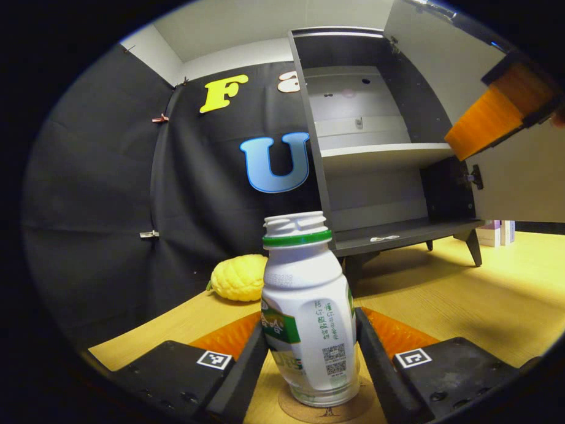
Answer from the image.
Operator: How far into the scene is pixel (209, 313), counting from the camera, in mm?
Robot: ~361 mm.
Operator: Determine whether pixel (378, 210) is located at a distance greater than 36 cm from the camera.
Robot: Yes.
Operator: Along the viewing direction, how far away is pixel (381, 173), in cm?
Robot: ~55.9 cm.
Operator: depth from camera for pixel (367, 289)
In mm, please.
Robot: ~381 mm.
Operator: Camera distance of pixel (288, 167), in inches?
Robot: ~32.9 in.
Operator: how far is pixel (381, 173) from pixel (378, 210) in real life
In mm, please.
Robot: ~134 mm.
